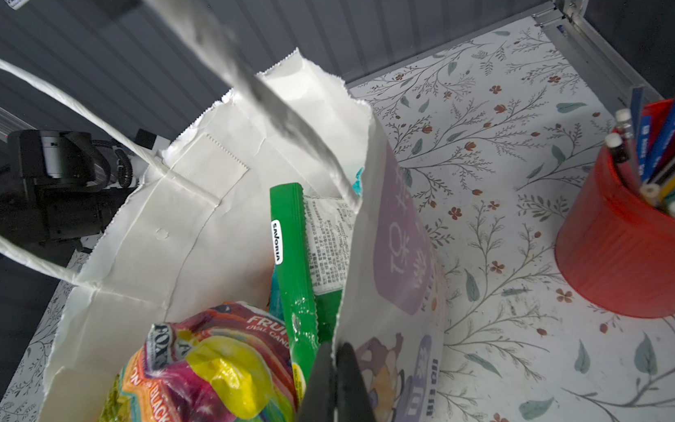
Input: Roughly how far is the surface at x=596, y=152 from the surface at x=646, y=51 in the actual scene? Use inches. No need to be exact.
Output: about 7 inches
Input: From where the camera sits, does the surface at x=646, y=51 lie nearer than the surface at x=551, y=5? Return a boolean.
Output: true
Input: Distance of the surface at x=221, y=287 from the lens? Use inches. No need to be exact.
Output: about 9 inches
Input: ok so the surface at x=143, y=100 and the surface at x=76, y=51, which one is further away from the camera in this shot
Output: the surface at x=143, y=100
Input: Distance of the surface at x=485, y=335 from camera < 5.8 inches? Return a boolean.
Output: false
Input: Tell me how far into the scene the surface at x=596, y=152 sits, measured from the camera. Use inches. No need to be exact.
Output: about 13 inches
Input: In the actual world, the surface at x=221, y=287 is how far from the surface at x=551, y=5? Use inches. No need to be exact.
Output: about 27 inches
